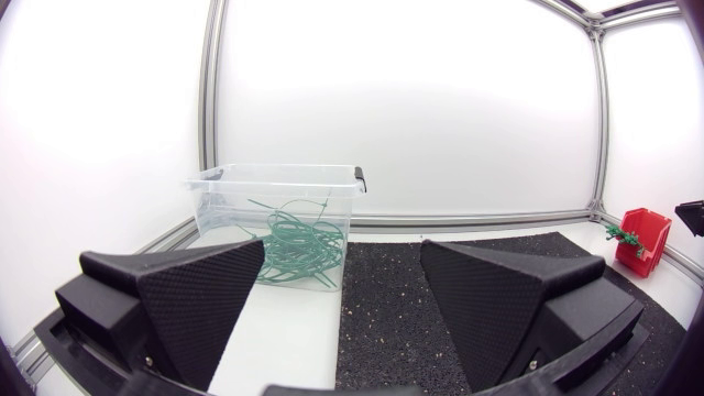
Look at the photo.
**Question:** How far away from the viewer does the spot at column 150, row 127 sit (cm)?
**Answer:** 38.2 centimeters

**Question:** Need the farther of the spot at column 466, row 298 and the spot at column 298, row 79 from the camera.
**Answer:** the spot at column 298, row 79

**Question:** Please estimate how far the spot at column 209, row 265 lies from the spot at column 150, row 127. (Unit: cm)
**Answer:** 48.7 centimeters

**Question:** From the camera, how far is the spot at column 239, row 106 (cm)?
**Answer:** 60.0 centimeters

